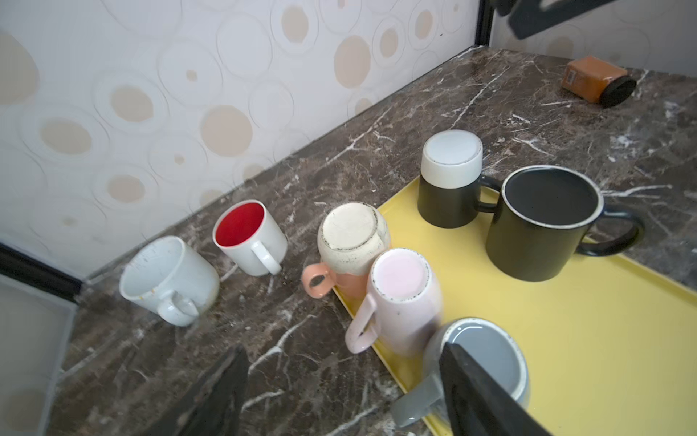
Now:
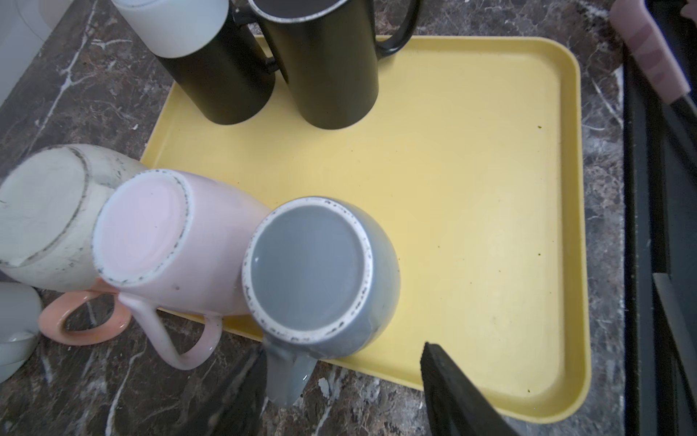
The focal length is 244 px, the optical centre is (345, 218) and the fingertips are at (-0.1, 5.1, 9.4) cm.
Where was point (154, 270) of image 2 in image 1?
[399, 299]
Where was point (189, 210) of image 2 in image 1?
[427, 285]
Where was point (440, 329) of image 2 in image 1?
out of view
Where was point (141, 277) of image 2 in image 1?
[392, 298]
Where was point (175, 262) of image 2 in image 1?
[409, 303]
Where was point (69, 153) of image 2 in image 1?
[371, 212]
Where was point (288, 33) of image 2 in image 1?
[516, 219]
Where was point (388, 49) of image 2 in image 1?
[586, 251]
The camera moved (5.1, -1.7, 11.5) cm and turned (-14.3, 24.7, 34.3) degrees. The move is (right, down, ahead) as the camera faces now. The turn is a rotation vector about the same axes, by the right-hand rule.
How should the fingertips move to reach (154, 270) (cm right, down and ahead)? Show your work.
Same point in image 1: (399, 299)
Lens distortion: small
Without the rotation = (399, 299) rotated by (14.3, -24.7, -34.3) degrees = (314, 225)
Shift in x = 314 - 154 = 160 px
Pixels from centre = 314 - 345 = -31 px
Depth = (focal length * move right - pixels from centre * move ahead) / shift = (244 * 5.1 - (-31) * 11.5) / 160 = (1244.4 - (-356.5)) / 160 = 1600.9 / 160 = 10.0 cm
Right of the camera = (x - centre x) * depth / focal length = (154 - 345) * 10.0 / 244 = -7.8 cm
Down from the camera = (y - centre y) * depth / focal length = (270 - 218) * 10.0 / 244 = 2.1 cm
Offset = (right, down, depth) - fingertips = (-7.8, 2.1, 10.0) - (-0.1, 5.1, 9.4) = (-7.7, -3.0, 0.6) cm
Between the fingers? no
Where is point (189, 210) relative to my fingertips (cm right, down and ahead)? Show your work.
Same point in image 1: (427, 285)
Lens distortion: small
Without the rotation = (427, 285) rotated by (14.3, -24.7, -34.3) degrees = (328, 200)
Shift in x = 328 - 189 = 139 px
Pixels from centre = 328 - 345 = -17 px
Depth = (focal length * move right - pixels from centre * move ahead) / shift = (244 * 5.1 - (-17) * 11.5) / 139 = (1244.4 - (-195.5)) / 139 = 1439.9 / 139 = 10.4 cm
Right of the camera = (x - centre x) * depth / focal length = (189 - 345) * 10.4 / 244 = -6.6 cm
Down from the camera = (y - centre y) * depth / focal length = (210 - 218) * 10.4 / 244 = -0.3 cm
Offset = (right, down, depth) - fingertips = (-6.6, -0.3, 10.4) - (-0.1, 5.1, 9.4) = (-6.5, -5.4, 1.0) cm
Between the fingers? no
